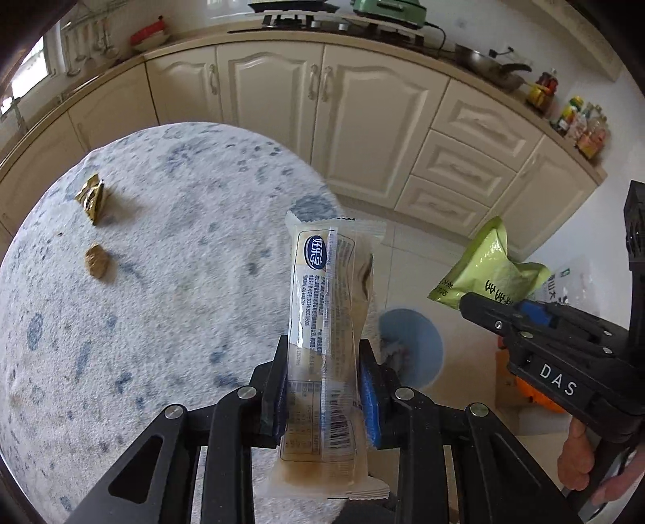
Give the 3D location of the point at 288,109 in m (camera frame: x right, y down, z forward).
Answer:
(-0.130, -0.643, 0.772)

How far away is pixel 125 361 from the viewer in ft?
0.435

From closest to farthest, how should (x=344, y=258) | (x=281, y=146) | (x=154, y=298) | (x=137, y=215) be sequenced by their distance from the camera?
1. (x=344, y=258)
2. (x=154, y=298)
3. (x=137, y=215)
4. (x=281, y=146)

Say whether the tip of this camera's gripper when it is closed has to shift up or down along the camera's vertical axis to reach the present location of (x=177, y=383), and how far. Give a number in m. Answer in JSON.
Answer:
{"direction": "down", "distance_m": 0.032}

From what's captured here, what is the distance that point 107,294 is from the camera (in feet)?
0.501

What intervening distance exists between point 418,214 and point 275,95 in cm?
79.3

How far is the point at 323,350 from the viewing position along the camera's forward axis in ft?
0.308

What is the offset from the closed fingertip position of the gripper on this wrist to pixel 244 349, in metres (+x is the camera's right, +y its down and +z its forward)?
(-0.050, 0.009, 0.021)

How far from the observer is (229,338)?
0.153 meters

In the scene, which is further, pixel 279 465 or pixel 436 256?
pixel 436 256

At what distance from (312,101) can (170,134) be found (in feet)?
2.159

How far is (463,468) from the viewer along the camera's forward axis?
4.8cm

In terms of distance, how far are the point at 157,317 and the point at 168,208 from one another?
0.358 ft

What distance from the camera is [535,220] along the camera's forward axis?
824 millimetres

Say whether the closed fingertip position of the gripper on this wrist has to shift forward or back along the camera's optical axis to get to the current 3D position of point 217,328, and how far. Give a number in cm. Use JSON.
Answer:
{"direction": "forward", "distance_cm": 2.4}

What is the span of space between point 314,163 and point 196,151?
82.6cm

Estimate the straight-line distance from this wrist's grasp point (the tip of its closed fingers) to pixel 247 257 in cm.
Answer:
9.3

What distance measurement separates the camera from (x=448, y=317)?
3.144 feet

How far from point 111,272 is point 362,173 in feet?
3.224

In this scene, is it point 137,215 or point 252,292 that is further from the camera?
point 137,215

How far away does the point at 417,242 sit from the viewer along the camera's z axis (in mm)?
1123

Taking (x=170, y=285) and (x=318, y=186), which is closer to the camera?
(x=170, y=285)

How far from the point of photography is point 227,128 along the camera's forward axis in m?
0.271

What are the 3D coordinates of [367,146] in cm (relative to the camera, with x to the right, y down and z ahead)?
(16.8, -51.2, 84.5)

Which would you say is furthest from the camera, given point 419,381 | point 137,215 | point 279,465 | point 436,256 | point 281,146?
point 436,256

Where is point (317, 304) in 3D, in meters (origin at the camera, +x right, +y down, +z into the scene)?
(-0.002, 0.009, 0.100)

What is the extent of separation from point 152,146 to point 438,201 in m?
1.039
